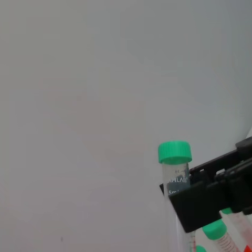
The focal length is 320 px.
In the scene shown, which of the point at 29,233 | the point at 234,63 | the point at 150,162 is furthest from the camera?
the point at 234,63

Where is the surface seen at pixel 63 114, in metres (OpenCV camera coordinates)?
(-0.081, -0.015, 0.411)

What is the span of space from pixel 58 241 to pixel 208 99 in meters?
0.369

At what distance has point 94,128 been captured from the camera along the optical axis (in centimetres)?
43.6

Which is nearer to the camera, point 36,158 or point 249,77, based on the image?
point 36,158

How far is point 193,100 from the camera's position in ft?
1.869

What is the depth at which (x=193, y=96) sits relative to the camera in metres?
0.572

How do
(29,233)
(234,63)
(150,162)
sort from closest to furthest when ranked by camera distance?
1. (29,233)
2. (150,162)
3. (234,63)

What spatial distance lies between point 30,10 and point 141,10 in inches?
7.62

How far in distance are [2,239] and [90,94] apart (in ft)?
0.698

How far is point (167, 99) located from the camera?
0.532 metres

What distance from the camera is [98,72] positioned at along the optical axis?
1.501ft

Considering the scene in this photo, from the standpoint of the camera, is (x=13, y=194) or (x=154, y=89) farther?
(x=154, y=89)

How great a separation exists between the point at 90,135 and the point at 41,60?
0.382 feet

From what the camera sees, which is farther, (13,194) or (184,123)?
(184,123)

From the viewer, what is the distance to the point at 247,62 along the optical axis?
0.689 meters

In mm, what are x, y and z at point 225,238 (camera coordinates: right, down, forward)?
(94, 107, 313)

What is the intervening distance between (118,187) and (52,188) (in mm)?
98

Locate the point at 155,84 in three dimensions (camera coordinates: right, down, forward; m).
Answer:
(0.047, -0.068, 0.521)

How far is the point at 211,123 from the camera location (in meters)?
0.585

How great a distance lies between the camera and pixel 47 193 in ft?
1.231

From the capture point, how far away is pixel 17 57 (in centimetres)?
38.7

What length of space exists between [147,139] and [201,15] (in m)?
0.285
